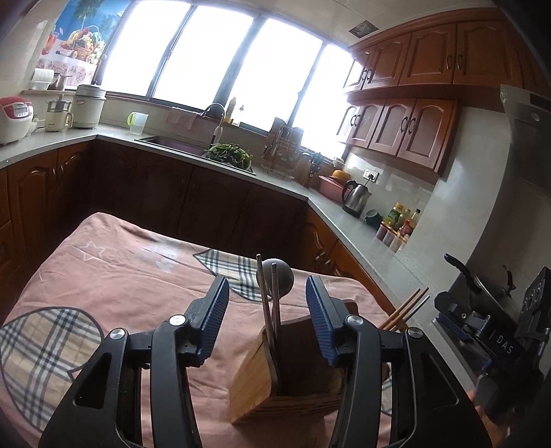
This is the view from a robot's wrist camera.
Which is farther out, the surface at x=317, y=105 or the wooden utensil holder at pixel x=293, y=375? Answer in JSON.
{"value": "surface at x=317, y=105"}
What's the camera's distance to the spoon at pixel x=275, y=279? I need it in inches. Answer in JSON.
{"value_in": 6.8}
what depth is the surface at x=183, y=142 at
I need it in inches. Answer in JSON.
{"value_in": 58.3}
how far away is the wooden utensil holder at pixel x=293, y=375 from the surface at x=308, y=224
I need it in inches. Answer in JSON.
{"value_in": 41.9}
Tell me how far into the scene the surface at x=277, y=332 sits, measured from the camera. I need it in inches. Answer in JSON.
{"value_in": 6.7}
